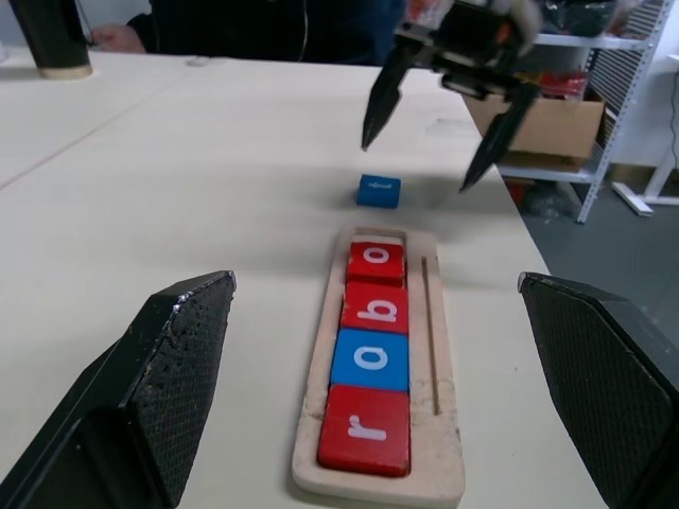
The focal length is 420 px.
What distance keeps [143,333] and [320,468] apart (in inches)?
3.92

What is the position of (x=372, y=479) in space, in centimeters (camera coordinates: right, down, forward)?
(1.1, 7.6, 14.0)

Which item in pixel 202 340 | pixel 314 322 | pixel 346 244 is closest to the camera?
pixel 202 340

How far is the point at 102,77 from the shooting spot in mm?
566

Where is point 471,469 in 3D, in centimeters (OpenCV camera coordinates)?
(4.8, 7.7, 15.0)

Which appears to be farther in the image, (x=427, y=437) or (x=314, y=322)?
(x=314, y=322)

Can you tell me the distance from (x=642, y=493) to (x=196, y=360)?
7.6 cm

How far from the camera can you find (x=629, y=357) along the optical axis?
0.07 metres

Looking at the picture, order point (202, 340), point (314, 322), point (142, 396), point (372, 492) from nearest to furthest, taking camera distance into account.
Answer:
point (142, 396)
point (202, 340)
point (372, 492)
point (314, 322)

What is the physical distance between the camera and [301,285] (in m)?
0.23

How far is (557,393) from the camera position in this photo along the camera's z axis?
0.280ft

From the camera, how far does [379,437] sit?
0.15 m

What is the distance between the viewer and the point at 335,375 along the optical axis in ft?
0.56

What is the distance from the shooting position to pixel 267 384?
176mm

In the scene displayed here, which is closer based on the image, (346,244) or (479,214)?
(346,244)

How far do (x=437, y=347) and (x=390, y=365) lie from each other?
2.8cm

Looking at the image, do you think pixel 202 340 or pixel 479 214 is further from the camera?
pixel 479 214

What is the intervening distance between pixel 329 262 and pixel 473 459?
13.1 centimetres

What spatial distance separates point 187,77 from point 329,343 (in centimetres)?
53.1

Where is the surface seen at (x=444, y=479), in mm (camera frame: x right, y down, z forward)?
(36, 77, 142)

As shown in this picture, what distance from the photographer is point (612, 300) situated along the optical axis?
7.6 centimetres

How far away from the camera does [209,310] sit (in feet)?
0.28

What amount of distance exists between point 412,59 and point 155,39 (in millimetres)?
761
